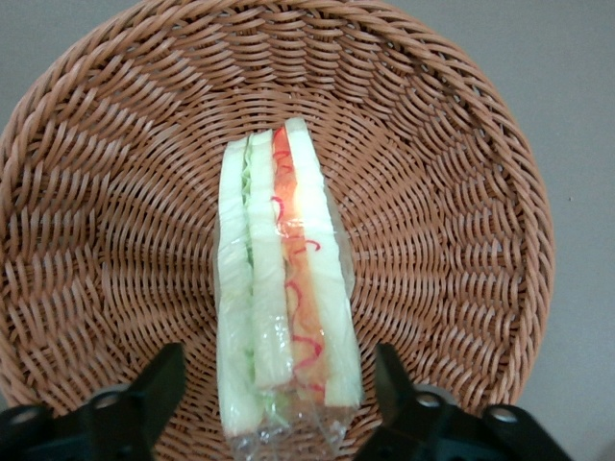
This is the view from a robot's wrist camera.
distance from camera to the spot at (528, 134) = 0.247m
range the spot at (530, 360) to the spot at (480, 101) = 0.138m
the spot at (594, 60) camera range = 0.246m
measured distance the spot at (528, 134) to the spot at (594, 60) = 0.065m
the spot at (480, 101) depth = 0.186m
